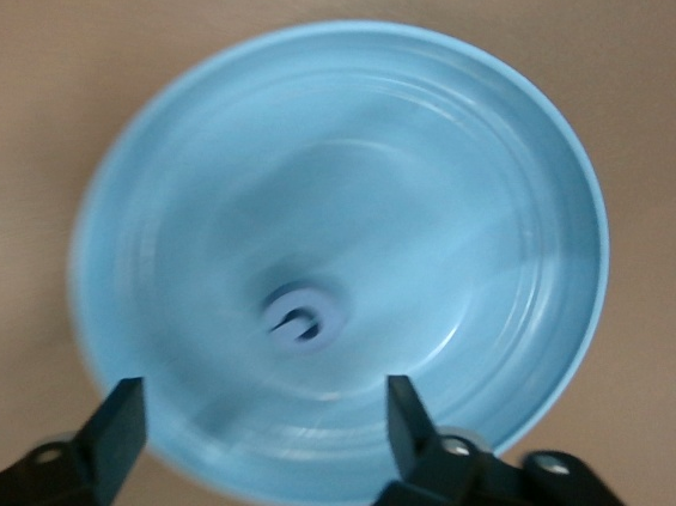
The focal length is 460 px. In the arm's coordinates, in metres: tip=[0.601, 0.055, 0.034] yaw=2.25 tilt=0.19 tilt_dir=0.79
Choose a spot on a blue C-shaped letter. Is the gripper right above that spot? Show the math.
Blue C-shaped letter: at (306, 323)
Where the gripper would land: (267, 339)
Error right in the picture ≈ 0.016 m
Error up in the picture ≈ 0.010 m
Picture right, in the arm's axes = (cos(yaw), sin(yaw)) = (cos(2.25), sin(2.25)) = (-0.628, 0.778)
Picture up, in the arm's axes = (-sin(yaw), cos(yaw)) = (-0.778, -0.628)
Move = error right · picture right + error up · picture up = 0.016 · (-0.628, 0.778) + 0.010 · (-0.778, -0.628) = (-0.018, 0.006) m
Goal = tip + move = (0.601, 0.055) + (-0.018, 0.006) = (0.583, 0.061) m
Distance to move = √((-0.018)² + 0.006²) = 0.019 m
Lined up (within 0.02 m)? 0.019 < 0.02, so yes
